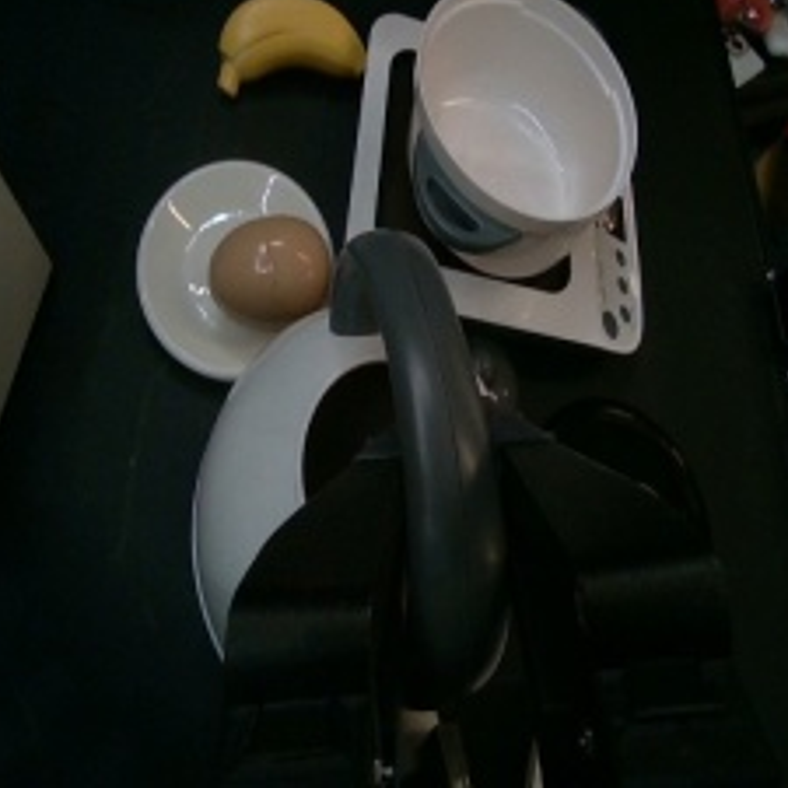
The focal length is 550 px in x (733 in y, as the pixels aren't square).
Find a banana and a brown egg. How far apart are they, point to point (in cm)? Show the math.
Banana: at (267, 33), depth: about 37.8 cm
Brown egg: at (278, 271), depth: about 30.4 cm
Offset across the image: about 13.4 cm
Depth offset = 37.8 - 30.4 = 7.4 cm
Straight-line distance = sqrt(offset across the image^2 + depth offset^2) = sqrt(13.4^2 + 7.4^2) = 15.3 cm
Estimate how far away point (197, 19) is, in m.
0.400
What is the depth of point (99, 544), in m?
0.282
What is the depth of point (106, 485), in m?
0.291
